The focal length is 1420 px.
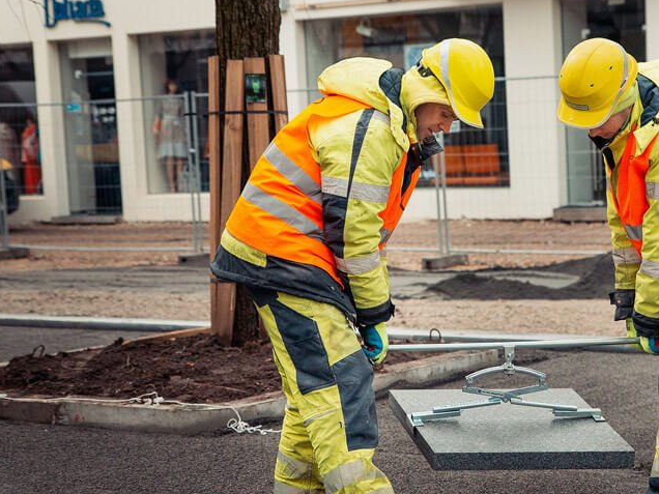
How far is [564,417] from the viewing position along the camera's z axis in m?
5.46

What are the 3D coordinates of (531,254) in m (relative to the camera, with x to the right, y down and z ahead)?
(2.21, 0.08, 15.49)

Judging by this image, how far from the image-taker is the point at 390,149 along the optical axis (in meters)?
4.68

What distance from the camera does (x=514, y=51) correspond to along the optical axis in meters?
20.8

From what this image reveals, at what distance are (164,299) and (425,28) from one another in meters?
10.2

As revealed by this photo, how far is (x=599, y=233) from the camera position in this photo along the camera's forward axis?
17.7 m

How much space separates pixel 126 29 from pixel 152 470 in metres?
18.9

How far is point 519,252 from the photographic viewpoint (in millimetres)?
15424

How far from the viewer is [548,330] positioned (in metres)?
9.88

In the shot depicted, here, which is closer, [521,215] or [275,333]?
[275,333]

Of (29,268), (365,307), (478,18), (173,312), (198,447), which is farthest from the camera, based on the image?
(478,18)

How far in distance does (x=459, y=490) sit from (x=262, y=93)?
11.3ft

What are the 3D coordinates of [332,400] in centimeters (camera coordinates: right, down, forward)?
(1, 52, 478)

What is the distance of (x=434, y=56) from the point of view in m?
4.71

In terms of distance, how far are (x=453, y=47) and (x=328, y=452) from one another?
1413 millimetres

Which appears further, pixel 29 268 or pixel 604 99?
pixel 29 268

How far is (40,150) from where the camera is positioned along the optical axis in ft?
70.4

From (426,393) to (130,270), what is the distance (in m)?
10.6

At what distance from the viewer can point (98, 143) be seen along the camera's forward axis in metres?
21.4

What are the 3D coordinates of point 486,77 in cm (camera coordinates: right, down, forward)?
(52, -57, 471)

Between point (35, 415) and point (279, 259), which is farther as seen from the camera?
point (35, 415)

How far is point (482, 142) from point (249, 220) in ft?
48.1

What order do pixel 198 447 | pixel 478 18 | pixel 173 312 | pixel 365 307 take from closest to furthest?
pixel 365 307 → pixel 198 447 → pixel 173 312 → pixel 478 18
